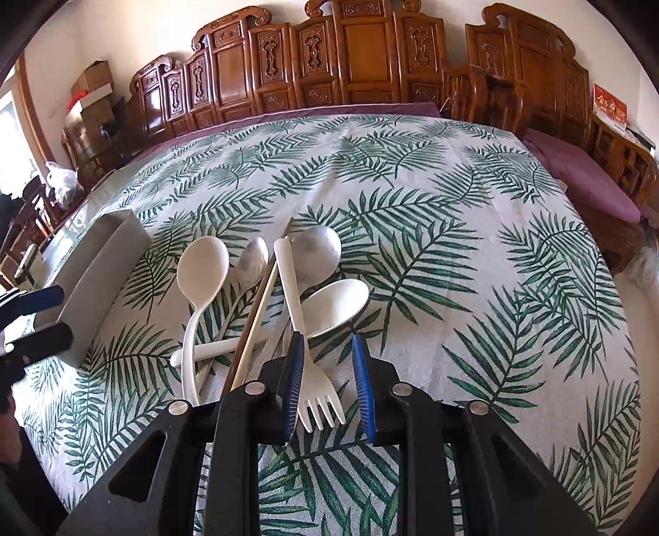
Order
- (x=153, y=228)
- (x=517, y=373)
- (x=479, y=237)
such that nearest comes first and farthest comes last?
1. (x=517, y=373)
2. (x=479, y=237)
3. (x=153, y=228)

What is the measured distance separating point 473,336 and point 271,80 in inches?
51.73

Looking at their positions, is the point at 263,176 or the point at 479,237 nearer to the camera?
the point at 479,237

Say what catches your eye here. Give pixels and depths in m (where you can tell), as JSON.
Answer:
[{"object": "fern-print tablecloth", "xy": [474, 231], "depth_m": 0.205}, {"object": "white plastic fork", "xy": [307, 346]}, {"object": "single wooden chopstick", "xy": [256, 311], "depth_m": 0.173}, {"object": "large white spoon", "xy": [202, 272], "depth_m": 0.198}]

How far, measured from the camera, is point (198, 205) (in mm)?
304

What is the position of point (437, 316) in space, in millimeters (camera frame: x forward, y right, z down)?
(161, 75, 26)

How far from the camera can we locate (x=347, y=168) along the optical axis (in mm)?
302

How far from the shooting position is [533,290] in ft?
0.52

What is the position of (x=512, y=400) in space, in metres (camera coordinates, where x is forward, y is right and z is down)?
(0.113, 0.115, 0.076)

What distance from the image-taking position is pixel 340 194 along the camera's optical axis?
26.4 cm

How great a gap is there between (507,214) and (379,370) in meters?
0.23

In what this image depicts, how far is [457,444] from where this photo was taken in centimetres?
6.2

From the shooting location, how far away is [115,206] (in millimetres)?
411

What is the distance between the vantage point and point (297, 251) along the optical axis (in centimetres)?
19.7

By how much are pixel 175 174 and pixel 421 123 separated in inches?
19.71

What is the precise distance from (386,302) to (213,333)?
13.0 cm

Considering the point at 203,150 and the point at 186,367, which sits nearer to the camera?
the point at 186,367

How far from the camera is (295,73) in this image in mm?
886
